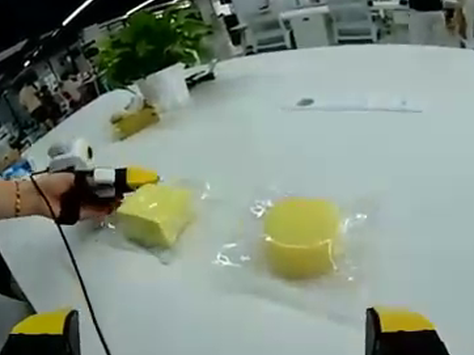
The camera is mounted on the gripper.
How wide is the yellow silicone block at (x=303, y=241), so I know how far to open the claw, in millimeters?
73 mm.

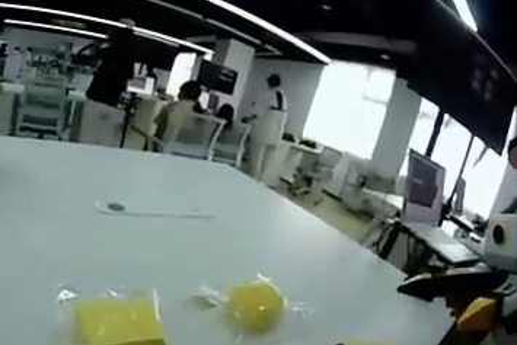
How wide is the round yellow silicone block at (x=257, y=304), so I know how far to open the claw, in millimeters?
79 mm.

